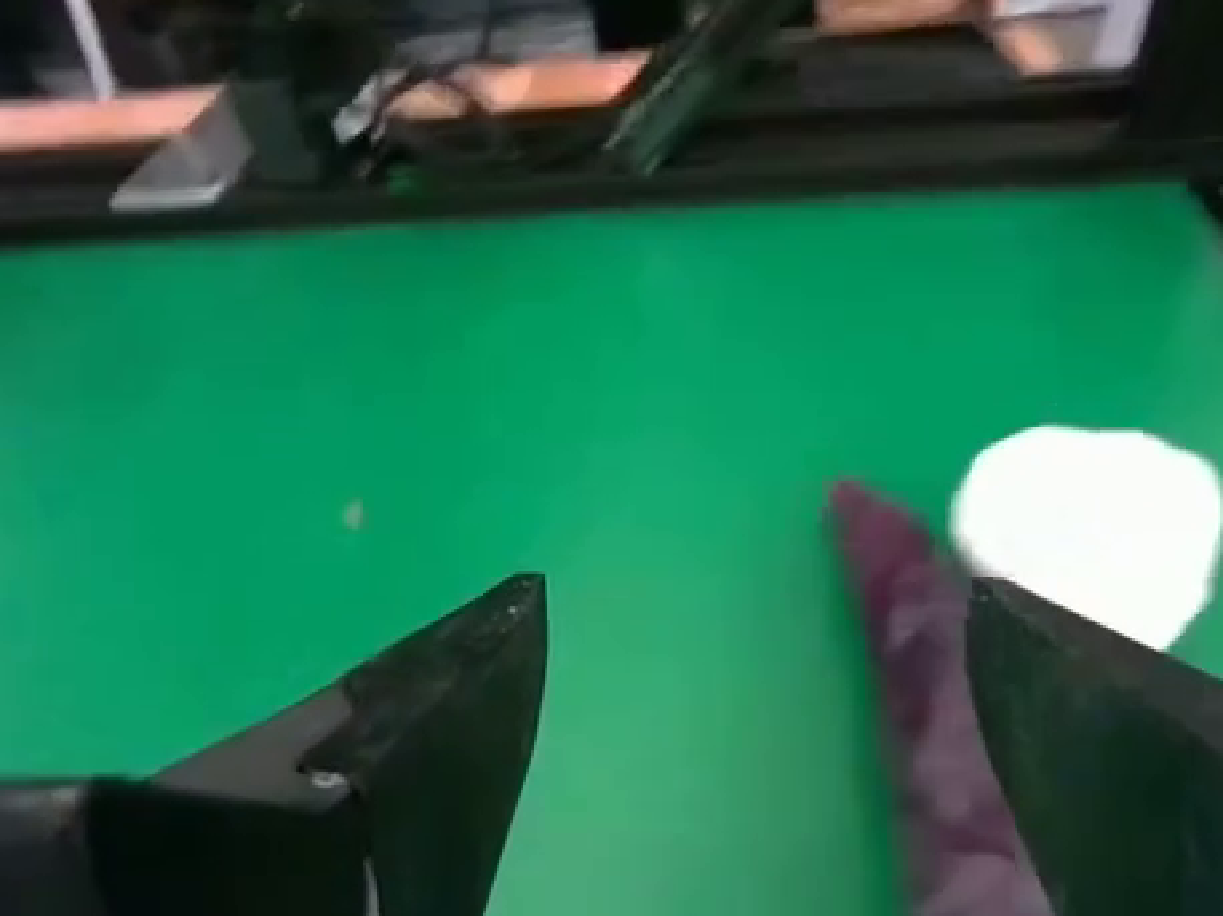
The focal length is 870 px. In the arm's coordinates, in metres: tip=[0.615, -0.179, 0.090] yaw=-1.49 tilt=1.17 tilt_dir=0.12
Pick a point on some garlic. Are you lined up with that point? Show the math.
Garlic: at (1096, 524)
Spot straight below the gripper: (772, 910)
Offset right in the image ≈ 0.074 m
Offset up in the image ≈ 0.059 m
Image right, in the arm's axes = (cos(yaw), sin(yaw)) = (cos(-1.49), sin(-1.49)) = (0.081, -0.997)
Image up, in the arm's axes = (-sin(yaw), cos(yaw)) = (0.997, 0.081)
Move = offset right × image right + offset up × image up = 0.074 × (0.081, -0.997) + 0.059 × (0.997, 0.081) = (0.065, -0.069) m
Target = tip + move = (0.615, -0.179) + (0.065, -0.069) = (0.680, -0.248) m
Length of the move = √(0.065² + (-0.069)²) = 0.095 m
Lined up (within 0.02 m)? 0.095 ≥ 0.02, so no
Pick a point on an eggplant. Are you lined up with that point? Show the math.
Eggplant: at (919, 701)
Spot straight below the gripper: (772, 910)
Offset right in the image ≈ 0.034 m
Offset up in the image ≈ 0.031 m
Image right, in the arm's axes = (cos(yaw), sin(yaw)) = (cos(-1.49), sin(-1.49)) = (0.081, -0.997)
Image up, in the arm's axes = (-sin(yaw), cos(yaw)) = (0.997, 0.081)
Move = offset right × image right + offset up × image up = 0.034 × (0.081, -0.997) + 0.031 × (0.997, 0.081) = (0.034, -0.031) m
Target = tip + move = (0.615, -0.179) + (0.034, -0.031) = (0.649, -0.210) m
Length of the move = √(0.034² + (-0.031)²) = 0.046 m
Lined up (within 0.02 m)? 0.046 ≥ 0.02, so no
